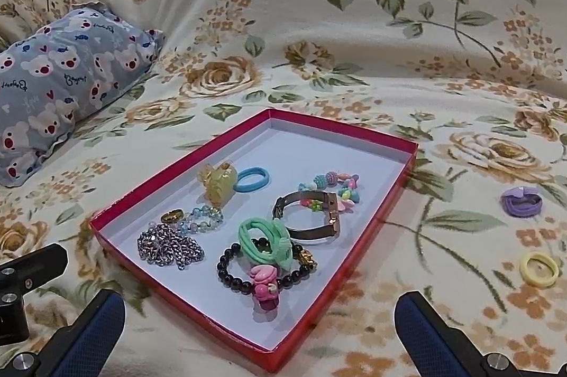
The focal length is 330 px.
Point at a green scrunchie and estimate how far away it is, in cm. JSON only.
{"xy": [272, 230], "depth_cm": 25.4}
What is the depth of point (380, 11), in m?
0.516
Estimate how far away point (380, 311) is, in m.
0.195
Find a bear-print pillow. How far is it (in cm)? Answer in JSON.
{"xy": [14, 108], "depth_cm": 49.3}
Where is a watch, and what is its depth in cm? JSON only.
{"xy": [328, 199], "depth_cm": 27.6}
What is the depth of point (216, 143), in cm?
38.6
